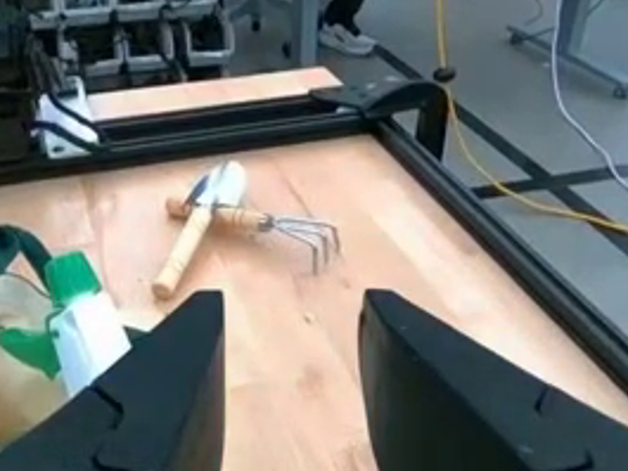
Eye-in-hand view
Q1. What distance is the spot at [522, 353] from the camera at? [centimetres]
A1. 54.3 centimetres

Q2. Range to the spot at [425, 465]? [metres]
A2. 0.084 metres

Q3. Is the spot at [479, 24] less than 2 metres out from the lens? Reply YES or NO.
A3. NO

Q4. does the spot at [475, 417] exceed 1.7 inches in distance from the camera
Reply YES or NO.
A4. YES

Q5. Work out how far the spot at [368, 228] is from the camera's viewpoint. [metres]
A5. 0.661 metres

